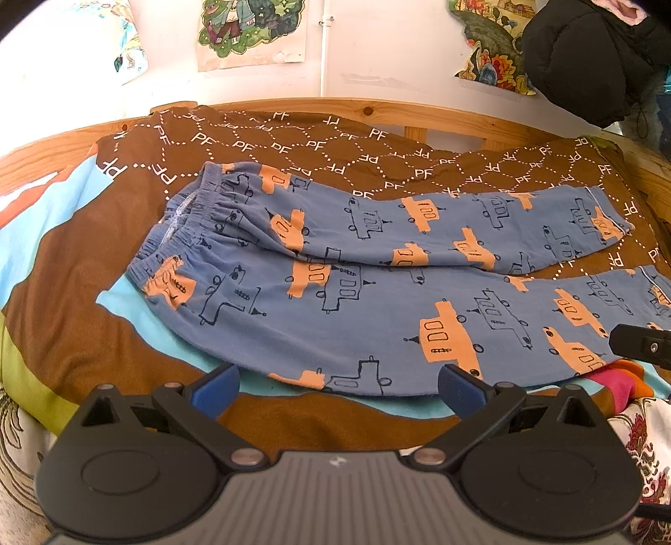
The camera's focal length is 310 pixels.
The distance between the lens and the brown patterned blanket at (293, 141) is 49.1 centimeters.
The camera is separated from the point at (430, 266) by 33.1 centimeters.
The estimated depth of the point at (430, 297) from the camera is 28.4 centimeters.
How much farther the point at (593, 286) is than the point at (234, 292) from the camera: 5.1 centimeters.
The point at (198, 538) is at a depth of 3.4 centimeters.
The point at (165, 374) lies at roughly 16.2 centimeters from the camera.
